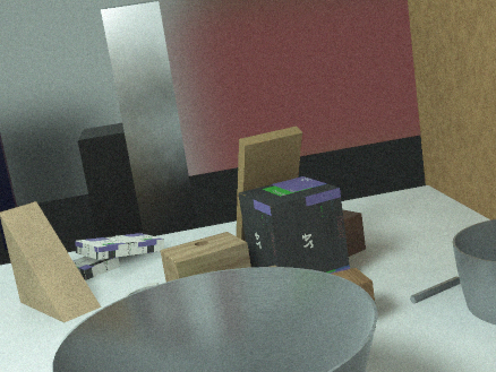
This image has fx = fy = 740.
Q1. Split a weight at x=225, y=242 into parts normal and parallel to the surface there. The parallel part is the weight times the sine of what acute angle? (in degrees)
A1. Around 1°.

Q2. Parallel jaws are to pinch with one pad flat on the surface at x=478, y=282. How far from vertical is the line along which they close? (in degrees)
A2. Around 84°.

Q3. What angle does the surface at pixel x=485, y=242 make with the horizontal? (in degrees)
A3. Around 84°.

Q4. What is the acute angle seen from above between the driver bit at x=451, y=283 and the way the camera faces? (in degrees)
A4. Around 61°.

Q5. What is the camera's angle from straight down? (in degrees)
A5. Around 76°.

